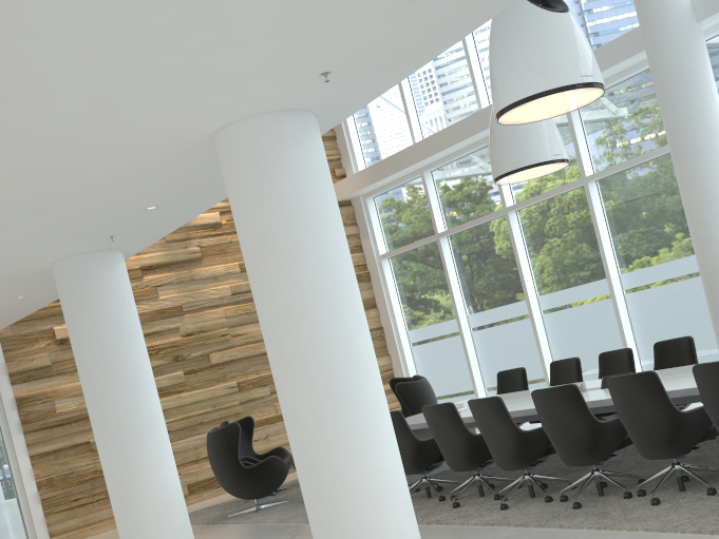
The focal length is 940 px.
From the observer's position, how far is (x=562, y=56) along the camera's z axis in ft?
22.8

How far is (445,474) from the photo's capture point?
10.6 m

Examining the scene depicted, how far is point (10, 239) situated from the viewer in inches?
300

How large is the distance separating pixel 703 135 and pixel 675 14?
139 cm

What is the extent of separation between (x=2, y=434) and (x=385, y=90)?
9525 mm

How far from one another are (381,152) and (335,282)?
10.8 m

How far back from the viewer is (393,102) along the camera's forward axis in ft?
52.0

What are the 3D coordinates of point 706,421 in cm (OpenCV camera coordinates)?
(247, 107, 644)

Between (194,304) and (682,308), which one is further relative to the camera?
(194,304)

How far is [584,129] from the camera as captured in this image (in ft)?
42.0

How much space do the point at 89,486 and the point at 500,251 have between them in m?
6.97

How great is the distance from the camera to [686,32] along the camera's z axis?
10.5 metres

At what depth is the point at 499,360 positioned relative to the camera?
578 inches

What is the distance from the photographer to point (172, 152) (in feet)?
20.2

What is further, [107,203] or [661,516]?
[107,203]

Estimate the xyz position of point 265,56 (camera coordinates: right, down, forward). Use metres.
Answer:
(-0.46, -1.05, 4.78)

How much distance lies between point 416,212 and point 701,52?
6.19 meters

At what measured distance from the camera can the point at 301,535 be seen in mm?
9008

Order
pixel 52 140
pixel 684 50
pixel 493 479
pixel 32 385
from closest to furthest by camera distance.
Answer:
pixel 52 140 → pixel 493 479 → pixel 684 50 → pixel 32 385

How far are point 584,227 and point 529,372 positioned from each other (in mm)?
2546

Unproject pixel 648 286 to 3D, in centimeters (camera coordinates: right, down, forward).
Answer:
(384, 22, 1223)

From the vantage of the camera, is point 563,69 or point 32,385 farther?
point 32,385

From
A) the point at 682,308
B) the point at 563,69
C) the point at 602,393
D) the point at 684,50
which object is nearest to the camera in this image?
the point at 563,69
